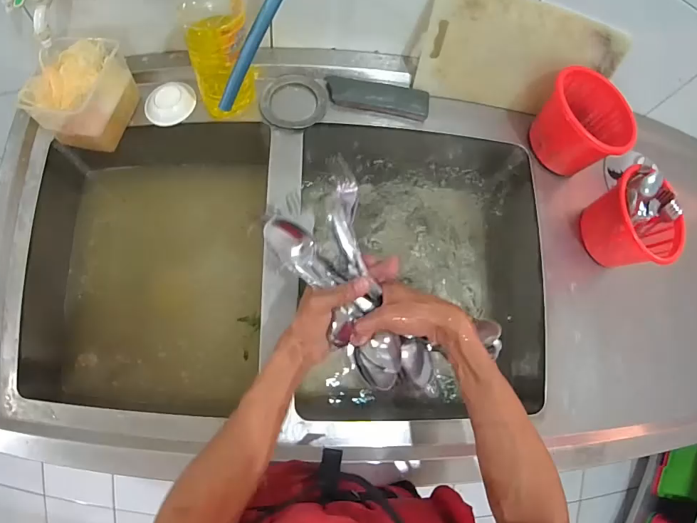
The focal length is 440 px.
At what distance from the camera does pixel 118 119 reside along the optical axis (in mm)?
598

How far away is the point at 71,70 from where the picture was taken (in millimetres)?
504

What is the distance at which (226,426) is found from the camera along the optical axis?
0.409 metres

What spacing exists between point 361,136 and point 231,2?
0.365 m

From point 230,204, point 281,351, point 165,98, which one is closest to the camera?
point 281,351

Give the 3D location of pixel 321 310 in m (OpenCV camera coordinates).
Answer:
(-0.029, 0.053, 0.472)

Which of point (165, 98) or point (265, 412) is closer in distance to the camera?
point (265, 412)

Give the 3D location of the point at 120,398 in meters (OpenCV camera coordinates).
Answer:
(-0.404, 0.238, 0.673)

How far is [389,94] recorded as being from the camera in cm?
68.4

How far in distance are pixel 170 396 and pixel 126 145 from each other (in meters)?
0.456

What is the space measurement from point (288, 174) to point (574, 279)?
1.645 ft

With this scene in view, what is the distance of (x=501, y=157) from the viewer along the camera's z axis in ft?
2.720

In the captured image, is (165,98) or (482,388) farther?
(165,98)

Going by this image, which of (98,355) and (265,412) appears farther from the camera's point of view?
(98,355)

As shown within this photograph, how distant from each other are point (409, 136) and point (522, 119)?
0.218m

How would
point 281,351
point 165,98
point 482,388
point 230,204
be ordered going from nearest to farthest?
point 482,388
point 281,351
point 165,98
point 230,204

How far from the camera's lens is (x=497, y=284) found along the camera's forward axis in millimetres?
819

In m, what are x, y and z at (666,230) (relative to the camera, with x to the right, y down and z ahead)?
(0.542, -0.070, 0.597)

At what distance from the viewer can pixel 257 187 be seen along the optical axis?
0.808m

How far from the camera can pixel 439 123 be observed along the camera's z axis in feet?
2.375

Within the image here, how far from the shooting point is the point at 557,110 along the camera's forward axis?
1.985 feet

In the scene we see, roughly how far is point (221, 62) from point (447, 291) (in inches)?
20.81

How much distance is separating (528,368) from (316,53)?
64.9 centimetres
